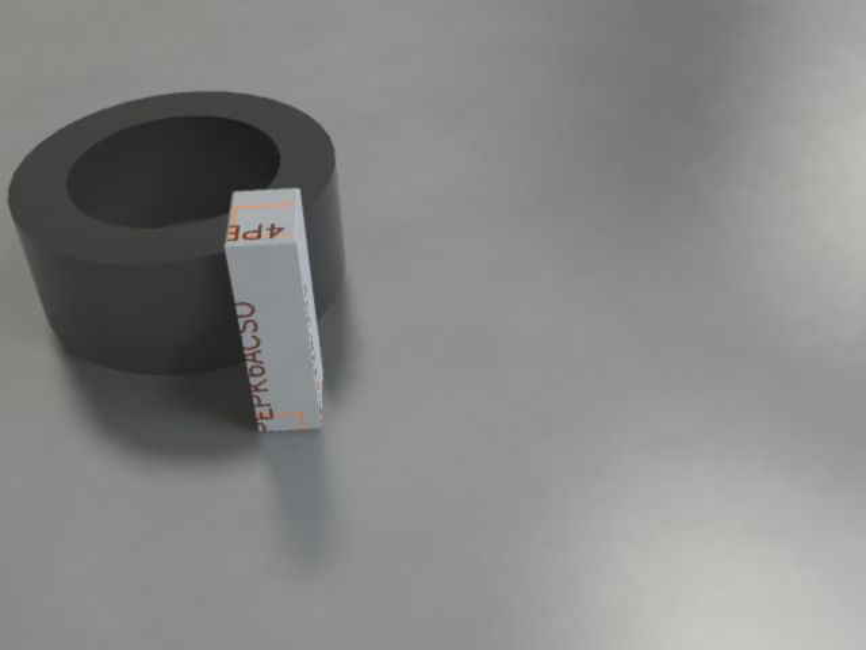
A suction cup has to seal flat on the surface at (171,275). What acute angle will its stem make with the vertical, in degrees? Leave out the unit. 90
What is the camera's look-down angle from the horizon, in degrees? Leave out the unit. 40
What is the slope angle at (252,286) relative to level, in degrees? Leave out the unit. 90
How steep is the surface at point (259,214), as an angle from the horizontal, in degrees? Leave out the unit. 0
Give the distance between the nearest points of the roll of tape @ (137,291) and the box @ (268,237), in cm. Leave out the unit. 1.0
